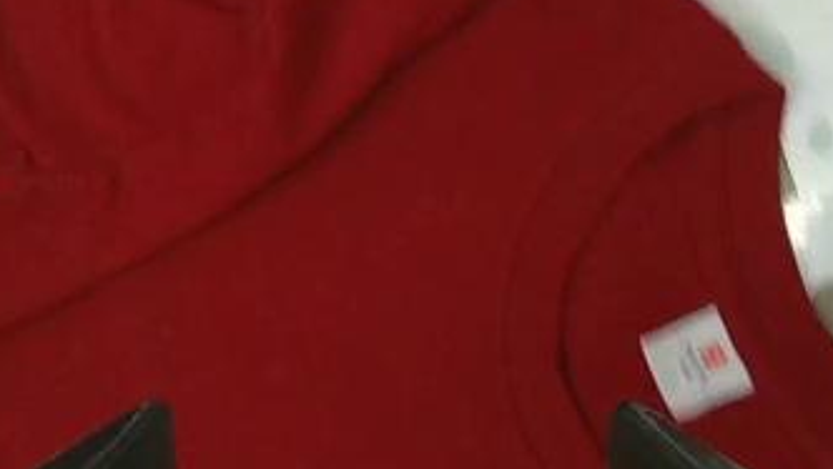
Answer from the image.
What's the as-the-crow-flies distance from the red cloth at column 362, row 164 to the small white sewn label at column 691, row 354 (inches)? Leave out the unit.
5.0

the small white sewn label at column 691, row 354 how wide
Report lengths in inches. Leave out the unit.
1.0

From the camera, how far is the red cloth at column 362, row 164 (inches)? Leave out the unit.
13.6

